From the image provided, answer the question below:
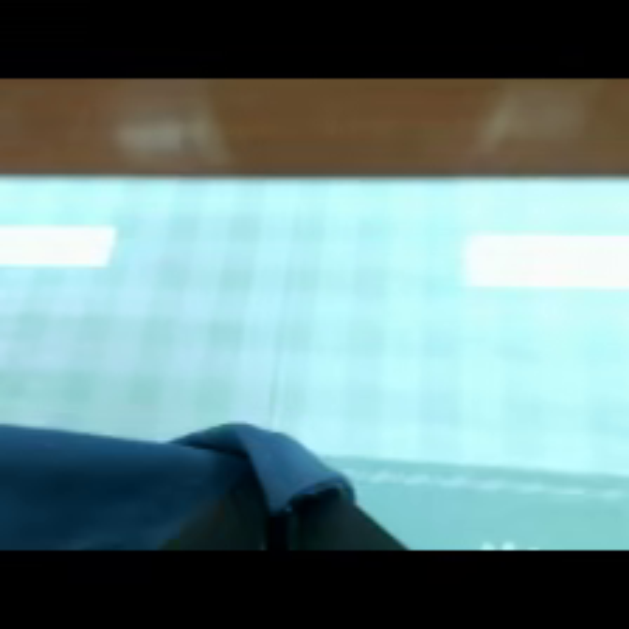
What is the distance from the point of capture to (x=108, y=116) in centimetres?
87.6

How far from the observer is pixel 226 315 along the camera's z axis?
728mm

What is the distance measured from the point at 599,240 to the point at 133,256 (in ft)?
1.757

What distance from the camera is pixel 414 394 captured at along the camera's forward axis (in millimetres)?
662

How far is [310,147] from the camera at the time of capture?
0.821 meters

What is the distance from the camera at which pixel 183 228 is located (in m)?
0.796

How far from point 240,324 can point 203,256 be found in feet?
0.353

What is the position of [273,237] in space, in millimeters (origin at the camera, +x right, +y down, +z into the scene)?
(1, -136, 777)

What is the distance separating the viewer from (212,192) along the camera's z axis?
81.8 cm

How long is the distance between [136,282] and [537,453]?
18.71 inches

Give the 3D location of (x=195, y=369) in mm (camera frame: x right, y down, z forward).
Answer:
(-85, 22, 703)

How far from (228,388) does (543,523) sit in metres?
0.331

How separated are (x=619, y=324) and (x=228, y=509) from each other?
638 millimetres

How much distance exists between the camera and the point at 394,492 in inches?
24.30

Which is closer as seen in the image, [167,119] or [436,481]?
[436,481]

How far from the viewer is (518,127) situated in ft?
2.625

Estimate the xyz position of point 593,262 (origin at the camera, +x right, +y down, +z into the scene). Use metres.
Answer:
(0.350, -0.095, 0.705)

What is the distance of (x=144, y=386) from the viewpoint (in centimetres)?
69.9

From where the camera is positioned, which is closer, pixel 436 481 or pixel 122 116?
pixel 436 481

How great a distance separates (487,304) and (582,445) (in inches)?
6.88
